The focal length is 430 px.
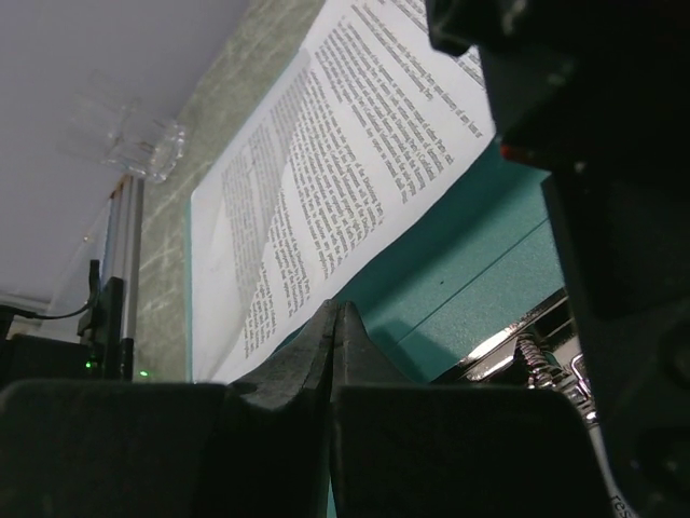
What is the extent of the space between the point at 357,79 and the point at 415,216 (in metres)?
0.102

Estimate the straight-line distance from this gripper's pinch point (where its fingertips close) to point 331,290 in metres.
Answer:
0.028

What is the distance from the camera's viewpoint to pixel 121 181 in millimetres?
537

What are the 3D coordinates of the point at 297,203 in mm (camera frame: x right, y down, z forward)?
(-29, -28, 220)

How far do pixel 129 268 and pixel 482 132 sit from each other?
36.5 centimetres

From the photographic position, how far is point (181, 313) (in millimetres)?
284

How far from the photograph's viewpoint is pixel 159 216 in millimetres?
395

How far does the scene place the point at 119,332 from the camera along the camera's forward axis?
354 millimetres

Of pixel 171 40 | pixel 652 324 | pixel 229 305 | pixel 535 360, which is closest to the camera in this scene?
pixel 652 324

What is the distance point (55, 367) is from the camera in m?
0.312

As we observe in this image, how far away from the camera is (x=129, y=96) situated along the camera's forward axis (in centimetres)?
39.6

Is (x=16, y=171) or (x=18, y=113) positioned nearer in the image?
(x=18, y=113)

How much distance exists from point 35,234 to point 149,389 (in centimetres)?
65.6

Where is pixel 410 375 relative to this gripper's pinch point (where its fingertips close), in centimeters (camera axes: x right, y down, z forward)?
(2.4, 2.0, -1.3)

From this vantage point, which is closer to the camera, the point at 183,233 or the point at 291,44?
the point at 291,44

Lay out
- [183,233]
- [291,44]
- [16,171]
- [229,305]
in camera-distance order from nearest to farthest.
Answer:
1. [229,305]
2. [291,44]
3. [183,233]
4. [16,171]

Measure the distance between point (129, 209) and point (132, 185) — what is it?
53 millimetres

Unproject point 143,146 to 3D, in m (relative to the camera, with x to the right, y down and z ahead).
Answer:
(-0.201, -0.106, 0.404)

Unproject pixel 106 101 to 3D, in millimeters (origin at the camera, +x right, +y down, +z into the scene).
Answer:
(-226, -142, 384)

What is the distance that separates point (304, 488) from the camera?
0.069m

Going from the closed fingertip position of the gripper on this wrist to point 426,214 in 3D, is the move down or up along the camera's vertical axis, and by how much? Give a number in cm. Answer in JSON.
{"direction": "up", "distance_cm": 3.4}

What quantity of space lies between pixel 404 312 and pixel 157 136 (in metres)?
0.361

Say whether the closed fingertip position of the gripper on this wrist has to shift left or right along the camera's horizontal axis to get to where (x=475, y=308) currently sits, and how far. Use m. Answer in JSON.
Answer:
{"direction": "right", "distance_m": 0.042}

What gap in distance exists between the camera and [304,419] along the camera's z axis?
54 millimetres

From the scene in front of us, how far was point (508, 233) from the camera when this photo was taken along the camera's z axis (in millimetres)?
129

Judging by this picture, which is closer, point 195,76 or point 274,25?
point 274,25

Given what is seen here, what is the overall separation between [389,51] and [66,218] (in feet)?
1.713
